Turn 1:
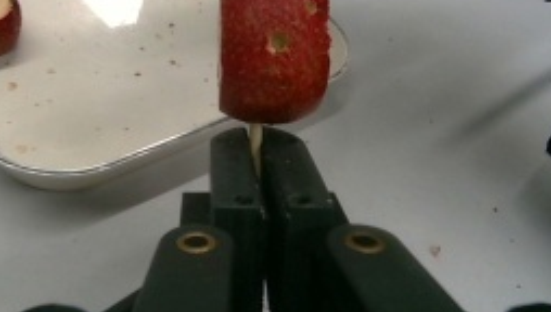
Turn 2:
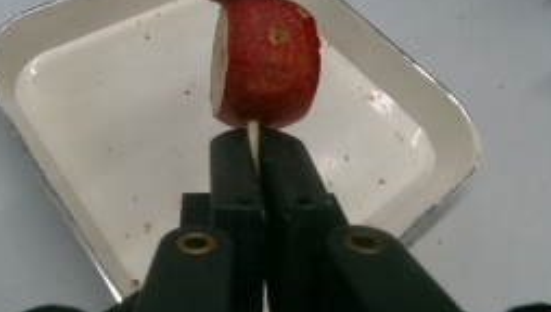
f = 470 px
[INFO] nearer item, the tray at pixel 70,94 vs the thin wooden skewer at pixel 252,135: The thin wooden skewer.
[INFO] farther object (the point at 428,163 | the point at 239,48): The point at 428,163.
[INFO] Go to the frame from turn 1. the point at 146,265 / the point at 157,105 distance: 6.0 cm.
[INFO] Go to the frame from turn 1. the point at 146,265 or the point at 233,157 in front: The point at 233,157.
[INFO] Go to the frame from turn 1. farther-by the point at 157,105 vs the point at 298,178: 8.0 cm.
